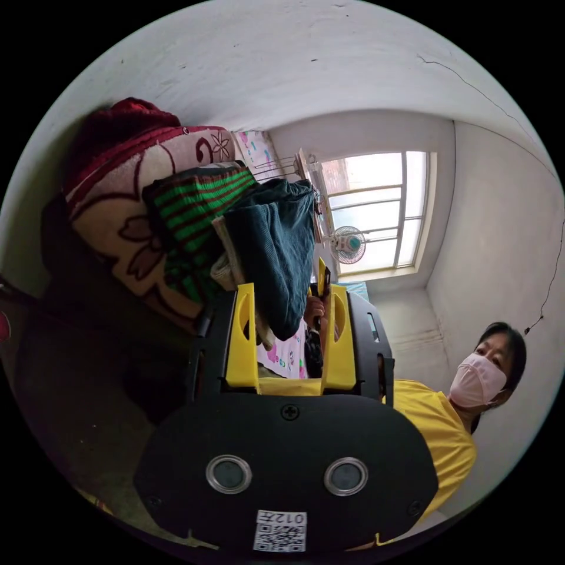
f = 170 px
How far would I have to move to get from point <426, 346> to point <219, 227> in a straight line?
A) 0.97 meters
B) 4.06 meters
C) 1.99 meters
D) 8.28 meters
B)
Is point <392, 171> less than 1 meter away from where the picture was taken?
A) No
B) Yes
A)
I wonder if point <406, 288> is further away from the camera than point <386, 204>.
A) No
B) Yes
B)
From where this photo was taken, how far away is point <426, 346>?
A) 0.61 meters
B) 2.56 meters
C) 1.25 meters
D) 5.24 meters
B)
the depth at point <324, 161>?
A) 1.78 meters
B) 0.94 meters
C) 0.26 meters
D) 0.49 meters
A)
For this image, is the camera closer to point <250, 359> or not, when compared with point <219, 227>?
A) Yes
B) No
A)
